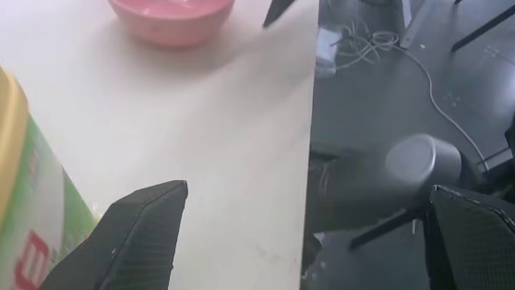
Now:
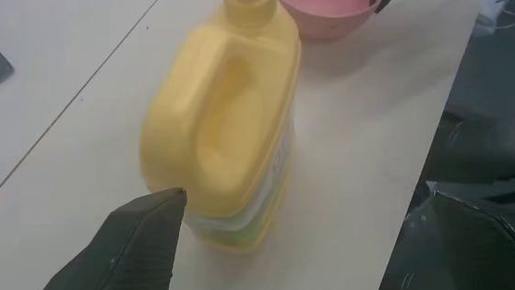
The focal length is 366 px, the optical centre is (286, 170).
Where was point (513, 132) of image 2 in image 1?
[381, 163]
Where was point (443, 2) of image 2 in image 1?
[271, 38]
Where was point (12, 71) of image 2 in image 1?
out of view
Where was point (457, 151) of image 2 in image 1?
[332, 195]
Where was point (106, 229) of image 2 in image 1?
on the gripper
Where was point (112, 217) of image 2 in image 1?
on the gripper
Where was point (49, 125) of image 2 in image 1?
out of view
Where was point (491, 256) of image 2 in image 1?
on the gripper
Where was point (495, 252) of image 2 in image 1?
on the gripper
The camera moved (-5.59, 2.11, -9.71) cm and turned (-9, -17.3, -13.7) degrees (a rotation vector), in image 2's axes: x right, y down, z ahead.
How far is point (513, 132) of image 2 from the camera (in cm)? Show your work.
Same point in image 1: (381, 163)
Lens distortion: small
Corrected for the turn = (381, 163) rotated by (9, 17.3, 13.7) degrees = (521, 141)
Shift in y = 141 - 132 = 9 px, too small to triangulate
Depth by eye ≈ 48.9 cm
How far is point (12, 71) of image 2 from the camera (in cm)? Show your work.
Same point in image 1: out of view, so can't triangulate
Depth by eye ≈ 40.6 cm
